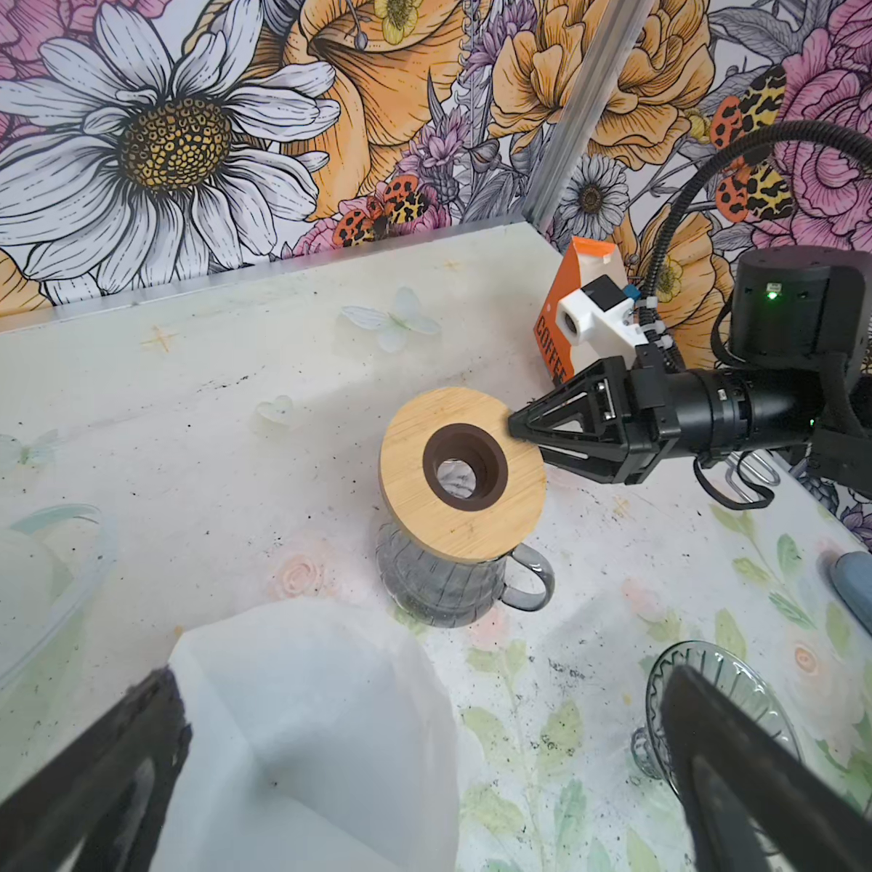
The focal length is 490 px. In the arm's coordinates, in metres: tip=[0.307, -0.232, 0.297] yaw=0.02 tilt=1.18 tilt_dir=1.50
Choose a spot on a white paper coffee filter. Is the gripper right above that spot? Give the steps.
White paper coffee filter: at (318, 726)
Spot straight below the gripper: (341, 786)
Gap right in the picture ≈ -0.011 m
Gap up in the picture ≈ 0.020 m
Picture right, in the arm's axes = (cos(yaw), sin(yaw)) = (cos(0.02), sin(0.02)) = (1.000, 0.020)
Picture up, in the arm's axes = (-sin(yaw), cos(yaw)) = (-0.020, 1.000)
Move = gap right × picture right + gap up × picture up = -0.011 × (1.000, 0.020) + 0.020 × (-0.020, 1.000) = (-0.011, 0.020) m
New position = tip + move = (0.307, -0.232) + (-0.011, 0.020) = (0.296, -0.212) m
Length of the move = √((-0.011)² + 0.020²) = 0.023 m
Lined up (within 0.02 m)? 0.023 ≥ 0.02, so no
